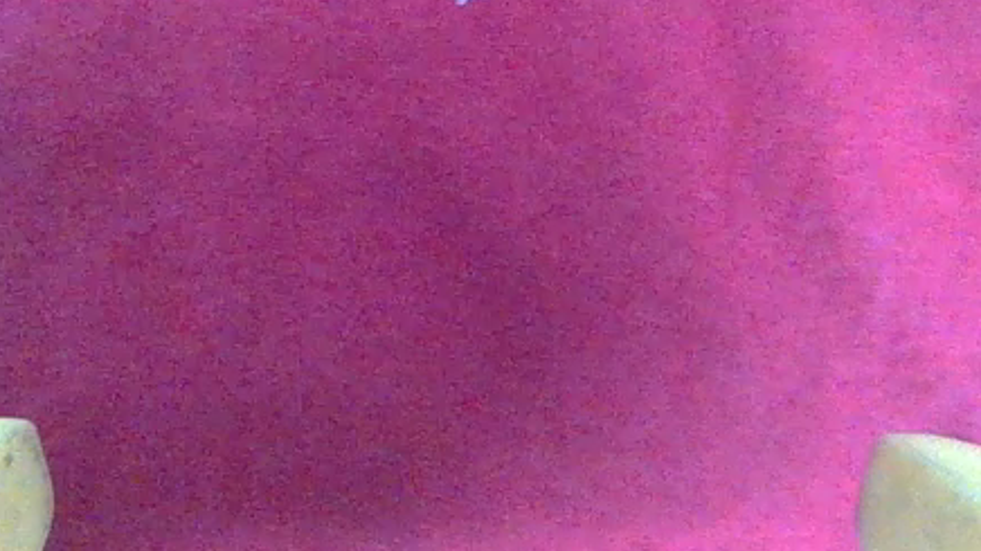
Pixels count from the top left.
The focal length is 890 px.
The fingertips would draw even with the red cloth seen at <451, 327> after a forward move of 35 millimeters.
